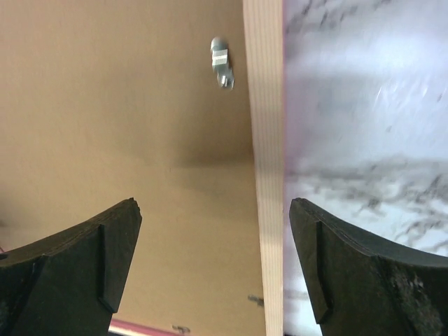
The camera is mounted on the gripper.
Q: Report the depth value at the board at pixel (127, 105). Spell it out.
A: seventeen centimetres
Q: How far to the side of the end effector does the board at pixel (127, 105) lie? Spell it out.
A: six centimetres left
